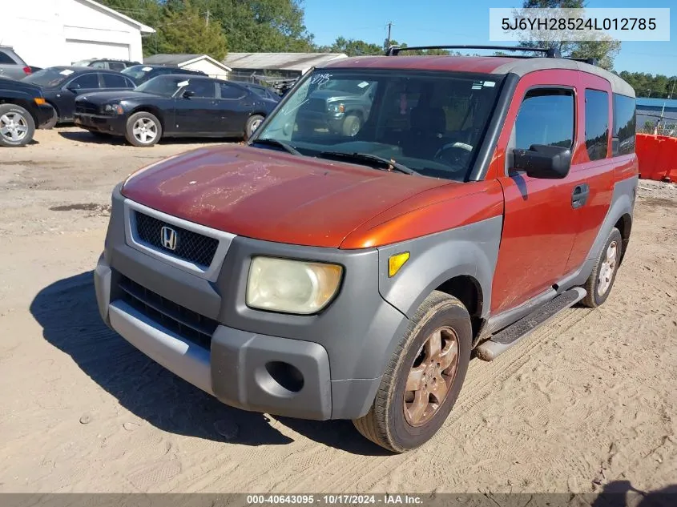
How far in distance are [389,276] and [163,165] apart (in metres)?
1.72

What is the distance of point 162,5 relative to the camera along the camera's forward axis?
73.3 meters

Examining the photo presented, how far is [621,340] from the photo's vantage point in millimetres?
4801

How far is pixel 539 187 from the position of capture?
3.65m

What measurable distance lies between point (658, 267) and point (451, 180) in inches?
192

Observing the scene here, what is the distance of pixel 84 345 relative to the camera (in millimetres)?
4016

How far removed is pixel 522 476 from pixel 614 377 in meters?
1.51

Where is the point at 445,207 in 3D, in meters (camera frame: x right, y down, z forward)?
(0.54, -0.23, 2.94)

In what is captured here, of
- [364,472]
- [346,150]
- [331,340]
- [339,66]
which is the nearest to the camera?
[331,340]

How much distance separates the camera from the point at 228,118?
14539 mm

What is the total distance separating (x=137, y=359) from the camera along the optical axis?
387 cm

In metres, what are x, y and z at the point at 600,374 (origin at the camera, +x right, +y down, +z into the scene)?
(1.87, 0.86, 4.18)

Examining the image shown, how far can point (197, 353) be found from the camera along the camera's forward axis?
2.75 meters

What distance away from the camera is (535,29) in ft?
94.3

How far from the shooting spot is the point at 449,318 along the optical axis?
3033 mm

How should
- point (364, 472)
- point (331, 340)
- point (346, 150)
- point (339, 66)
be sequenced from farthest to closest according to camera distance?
1. point (339, 66)
2. point (346, 150)
3. point (364, 472)
4. point (331, 340)

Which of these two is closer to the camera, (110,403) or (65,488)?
(65,488)

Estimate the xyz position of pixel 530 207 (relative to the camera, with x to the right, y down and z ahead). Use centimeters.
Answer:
(117, -28, 357)

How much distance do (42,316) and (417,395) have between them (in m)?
2.94

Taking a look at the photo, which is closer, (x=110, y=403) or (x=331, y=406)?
(x=331, y=406)

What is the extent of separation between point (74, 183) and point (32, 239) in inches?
132

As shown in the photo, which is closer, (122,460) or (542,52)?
(122,460)

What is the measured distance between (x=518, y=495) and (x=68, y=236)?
5214 millimetres
